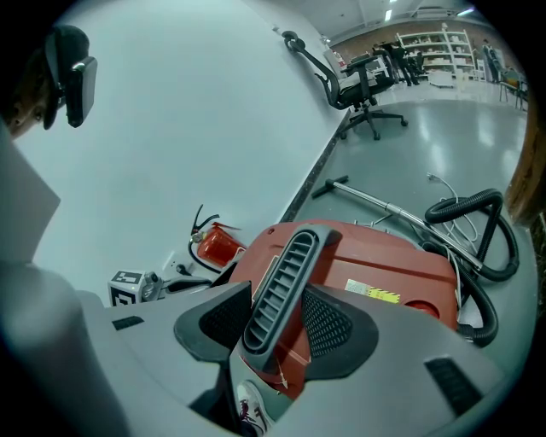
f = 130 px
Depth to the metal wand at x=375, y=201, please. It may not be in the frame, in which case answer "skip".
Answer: The depth is 47.6 cm.
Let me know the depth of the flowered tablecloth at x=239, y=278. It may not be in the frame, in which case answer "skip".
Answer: skip
